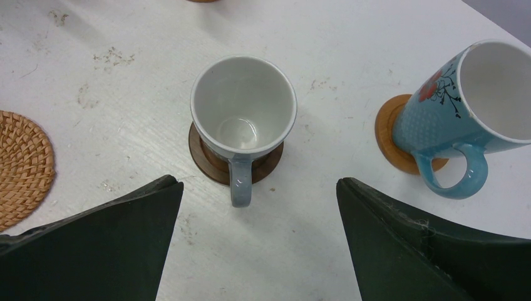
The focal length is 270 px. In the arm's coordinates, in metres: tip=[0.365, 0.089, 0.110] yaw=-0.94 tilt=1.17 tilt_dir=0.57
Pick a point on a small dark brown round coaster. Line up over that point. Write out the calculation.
Small dark brown round coaster: pixel (211, 164)
Where the gripper would land: (250, 192)
Gap right in the image ≈ -0.029 m
Gap up in the image ≈ 0.033 m
Image right, in the arm's axes = (cos(yaw), sin(yaw)) = (cos(-0.94), sin(-0.94)) = (0.590, -0.808)
Image up, in the arm's axes = (-sin(yaw), cos(yaw)) = (0.808, 0.590)
Move = gap right × image right + gap up × image up = -0.029 × (0.590, -0.808) + 0.033 × (0.808, 0.590) = (0.010, 0.043) m
New position = tip + move = (0.365, 0.089) + (0.010, 0.043) = (0.375, 0.132) m
Distance to move = √(0.010² + 0.043²) = 0.044 m
Lined up to begin with (within 0.02 m)? 0.044 ≥ 0.02, so no
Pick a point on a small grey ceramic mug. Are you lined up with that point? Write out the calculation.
Small grey ceramic mug: pixel (244, 100)
Where the gripper would land: (250, 192)
Gap right in the image ≈ -0.003 m
Gap up in the image ≈ 0.081 m
Image right, in the arm's axes = (cos(yaw), sin(yaw)) = (cos(-0.94), sin(-0.94)) = (0.590, -0.808)
Image up, in the arm's axes = (-sin(yaw), cos(yaw)) = (0.808, 0.590)
Move = gap right × image right + gap up × image up = -0.003 × (0.590, -0.808) + 0.081 × (0.808, 0.590) = (0.064, 0.050) m
New position = tip + move = (0.365, 0.089) + (0.064, 0.050) = (0.429, 0.139) m
Distance to move = √(0.064² + 0.050²) = 0.081 m
Lined up (within 0.02 m)? 0.081 ≥ 0.02, so no
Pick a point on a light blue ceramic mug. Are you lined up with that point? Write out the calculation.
Light blue ceramic mug: pixel (463, 117)
Where the gripper would land: (250, 192)
Gap right in the image ≈ 0.145 m
Gap up in the image ≈ 0.050 m
Image right, in the arm's axes = (cos(yaw), sin(yaw)) = (cos(-0.94), sin(-0.94)) = (0.590, -0.808)
Image up, in the arm's axes = (-sin(yaw), cos(yaw)) = (0.808, 0.590)
Move = gap right × image right + gap up × image up = 0.145 × (0.590, -0.808) + 0.050 × (0.808, 0.590) = (0.126, -0.088) m
New position = tip + move = (0.365, 0.089) + (0.126, -0.088) = (0.491, 0.001) m
Distance to move = √(0.126² + (-0.088)²) = 0.154 m
Lined up (within 0.02 m)? 0.154 ≥ 0.02, so no
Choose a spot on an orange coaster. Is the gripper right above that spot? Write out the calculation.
Orange coaster: pixel (401, 159)
Where the gripper would land: (250, 192)
Gap right in the image ≈ 0.163 m
Gap up in the image ≈ 0.045 m
Image right, in the arm's axes = (cos(yaw), sin(yaw)) = (cos(-0.94), sin(-0.94)) = (0.590, -0.808)
Image up, in the arm's axes = (-sin(yaw), cos(yaw)) = (0.808, 0.590)
Move = gap right × image right + gap up × image up = 0.163 × (0.590, -0.808) + 0.045 × (0.808, 0.590) = (0.133, -0.105) m
New position = tip + move = (0.365, 0.089) + (0.133, -0.105) = (0.498, -0.016) m
Distance to move = √(0.133² + (-0.105)²) = 0.169 m
Lined up (within 0.02 m)? 0.169 ≥ 0.02, so no
